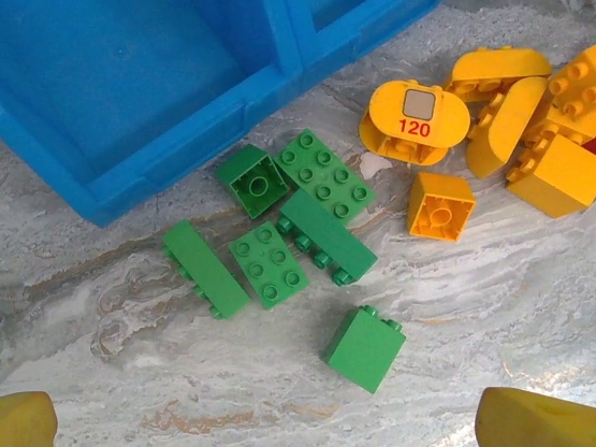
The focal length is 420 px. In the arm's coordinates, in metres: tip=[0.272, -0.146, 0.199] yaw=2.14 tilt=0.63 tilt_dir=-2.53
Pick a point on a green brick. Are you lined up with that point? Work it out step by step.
Green brick: at (186, 248)
Spot straight below the gripper: (271, 362)
Gap right in the image: about -0.050 m
Gap up in the image: about 0.069 m
Image right, in the arm's axes = (cos(yaw), sin(yaw)) = (cos(2.14), sin(2.14)) = (-0.539, 0.842)
Image up, in the arm's axes = (-sin(yaw), cos(yaw)) = (-0.842, -0.539)
Move = gap right * image right + gap up * image up = -0.050 * (-0.539, 0.842) + 0.069 * (-0.842, -0.539) = (-0.031, -0.079) m
New position = tip + move = (0.272, -0.146) + (-0.031, -0.079) = (0.241, -0.225) m
Distance to move = sqrt((-0.031)^2 + (-0.079)^2) = 0.085 m
Lined up (within 0.02 m)? 0.085 >= 0.02, so no
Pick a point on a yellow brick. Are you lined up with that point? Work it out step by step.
Yellow brick: at (551, 176)
Spot straight below the gripper: (271, 362)
Gap right in the image: about 0.173 m
Gap up in the image: about 0.113 m
Image right, in the arm's axes = (cos(yaw), sin(yaw)) = (cos(2.14), sin(2.14)) = (-0.539, 0.842)
Image up, in the arm's axes = (-sin(yaw), cos(yaw)) = (-0.842, -0.539)
Move = gap right * image right + gap up * image up = 0.173 * (-0.539, 0.842) + 0.113 * (-0.842, -0.539) = (-0.188, 0.085) m
New position = tip + move = (0.272, -0.146) + (-0.188, 0.085) = (0.084, -0.061) m
Distance to move = sqrt((-0.188)^2 + 0.085^2) = 0.206 m
Lined up (within 0.02 m)? 0.206 >= 0.02, so no
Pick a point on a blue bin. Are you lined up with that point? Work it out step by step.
Blue bin: at (115, 94)
Spot straight below the gripper: (271, 362)
Gap right in the image: about -0.109 m
Gap up in the image: about 0.185 m
Image right, in the arm's axes = (cos(yaw), sin(yaw)) = (cos(2.14), sin(2.14)) = (-0.539, 0.842)
Image up, in the arm's axes = (-sin(yaw), cos(yaw)) = (-0.842, -0.539)
Move = gap right * image right + gap up * image up = -0.109 * (-0.539, 0.842) + 0.185 * (-0.842, -0.539) = (-0.097, -0.191) m
New position = tip + move = (0.272, -0.146) + (-0.097, -0.191) = (0.175, -0.337) m
Distance to move = sqrt((-0.097)^2 + (-0.191)^2) = 0.214 m
Lined up (within 0.02 m)? 0.214 >= 0.02, so no
